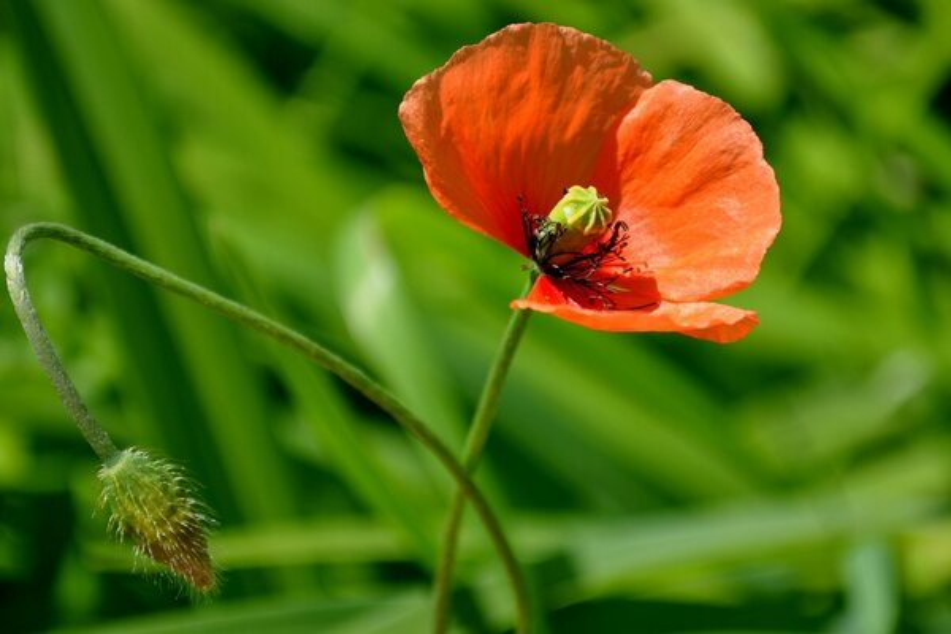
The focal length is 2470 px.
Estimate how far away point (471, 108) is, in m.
0.319
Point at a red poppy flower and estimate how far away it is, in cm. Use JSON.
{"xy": [603, 167], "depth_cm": 33.6}
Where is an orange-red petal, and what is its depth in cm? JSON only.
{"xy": [517, 122], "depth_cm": 32.4}
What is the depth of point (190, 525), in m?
0.305
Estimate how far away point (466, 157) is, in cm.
32.2
